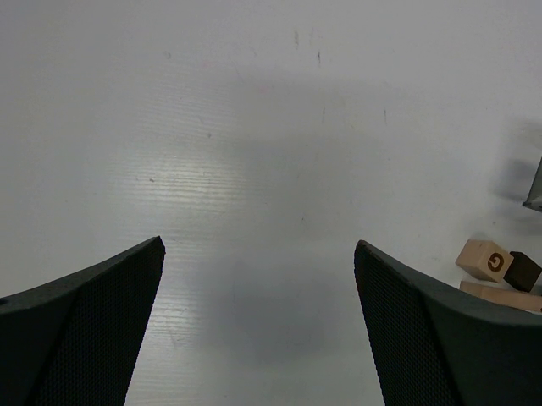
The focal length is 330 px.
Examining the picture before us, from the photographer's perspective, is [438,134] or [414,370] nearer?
[414,370]

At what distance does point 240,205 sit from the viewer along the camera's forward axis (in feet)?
0.989

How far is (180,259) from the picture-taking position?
0.956 ft

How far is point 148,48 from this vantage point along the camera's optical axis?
0.296m

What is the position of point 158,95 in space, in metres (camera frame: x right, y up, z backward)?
(-0.099, 0.099, -0.295)

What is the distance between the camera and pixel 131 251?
123 mm

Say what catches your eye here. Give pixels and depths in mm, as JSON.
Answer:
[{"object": "dark brown cube", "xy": [522, 271], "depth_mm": 324}, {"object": "tan lettered cube", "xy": [484, 258], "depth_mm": 305}]

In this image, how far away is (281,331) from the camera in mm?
301

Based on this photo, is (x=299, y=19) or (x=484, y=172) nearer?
(x=299, y=19)

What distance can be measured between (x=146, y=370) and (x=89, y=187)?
165 millimetres

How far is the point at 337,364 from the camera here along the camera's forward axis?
1.009ft

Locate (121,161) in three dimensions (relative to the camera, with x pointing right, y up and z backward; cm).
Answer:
(-12.9, 3.8, -28.8)

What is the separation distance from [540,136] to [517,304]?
18.3 centimetres

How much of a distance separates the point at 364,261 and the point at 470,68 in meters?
0.321

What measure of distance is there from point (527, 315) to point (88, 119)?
0.318m

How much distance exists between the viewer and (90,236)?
0.281m

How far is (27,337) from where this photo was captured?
6.7 cm

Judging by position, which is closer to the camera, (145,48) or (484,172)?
(145,48)
